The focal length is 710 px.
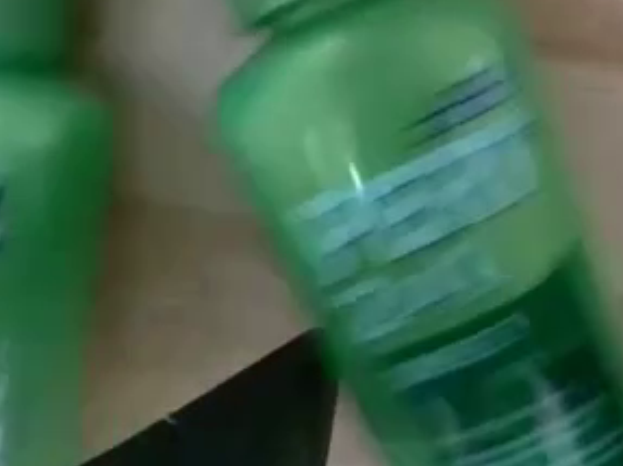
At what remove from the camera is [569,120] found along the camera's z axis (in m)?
0.096

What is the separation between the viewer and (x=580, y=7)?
0.300ft

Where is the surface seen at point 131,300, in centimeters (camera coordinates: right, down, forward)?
(-2.7, 1.1, 11.9)

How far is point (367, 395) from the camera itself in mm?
88

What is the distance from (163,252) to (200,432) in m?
0.046

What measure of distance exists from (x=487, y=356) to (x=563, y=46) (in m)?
0.045

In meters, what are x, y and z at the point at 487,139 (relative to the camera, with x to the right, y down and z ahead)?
(0.020, -0.010, 0.077)

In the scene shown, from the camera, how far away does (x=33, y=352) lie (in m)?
0.098

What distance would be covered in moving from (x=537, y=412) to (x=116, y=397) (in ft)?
0.241

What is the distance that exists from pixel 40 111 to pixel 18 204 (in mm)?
12

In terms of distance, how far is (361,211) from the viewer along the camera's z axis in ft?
0.262

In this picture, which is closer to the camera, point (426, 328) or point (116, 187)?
point (426, 328)

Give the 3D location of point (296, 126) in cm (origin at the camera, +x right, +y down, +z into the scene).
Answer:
(-0.1, -1.2, 8.0)

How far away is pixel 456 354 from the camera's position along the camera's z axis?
8.1cm

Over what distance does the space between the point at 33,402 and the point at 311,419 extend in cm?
3.5

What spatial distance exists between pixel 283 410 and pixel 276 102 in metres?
0.035

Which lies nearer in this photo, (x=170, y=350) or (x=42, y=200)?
(x=42, y=200)

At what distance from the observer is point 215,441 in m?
0.073

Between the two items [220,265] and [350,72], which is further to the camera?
[220,265]

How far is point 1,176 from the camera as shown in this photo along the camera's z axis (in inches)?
3.64

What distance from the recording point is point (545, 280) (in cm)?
7.9
